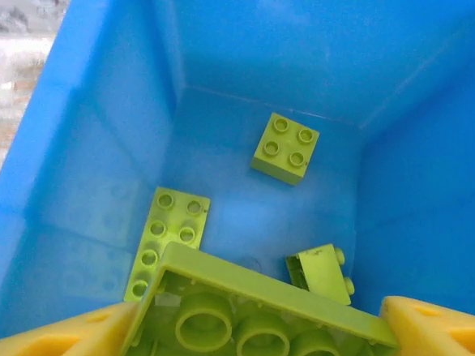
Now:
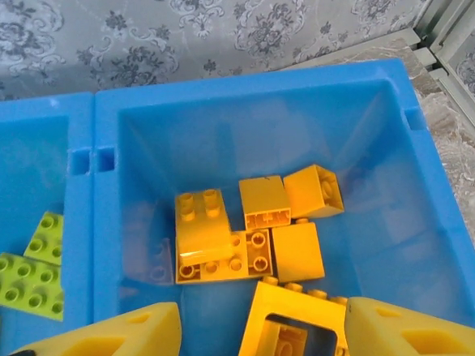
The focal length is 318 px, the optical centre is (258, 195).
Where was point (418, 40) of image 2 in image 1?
out of view
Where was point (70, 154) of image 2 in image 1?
out of view
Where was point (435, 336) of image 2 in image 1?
on the gripper
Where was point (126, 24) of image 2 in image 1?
out of view
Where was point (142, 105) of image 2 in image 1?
out of view
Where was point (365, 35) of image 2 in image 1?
out of view
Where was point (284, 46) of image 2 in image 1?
out of view
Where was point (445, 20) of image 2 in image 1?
out of view
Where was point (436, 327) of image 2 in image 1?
on the gripper
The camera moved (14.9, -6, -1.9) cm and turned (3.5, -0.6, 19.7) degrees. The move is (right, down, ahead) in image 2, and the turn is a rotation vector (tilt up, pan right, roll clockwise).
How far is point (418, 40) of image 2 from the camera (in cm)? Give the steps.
Match in image 1: out of view, so can't triangulate
Depth by eye ~ 33.9 cm
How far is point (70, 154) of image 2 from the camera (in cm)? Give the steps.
Match in image 1: out of view, so can't triangulate
Depth by eye ~ 13.6 cm
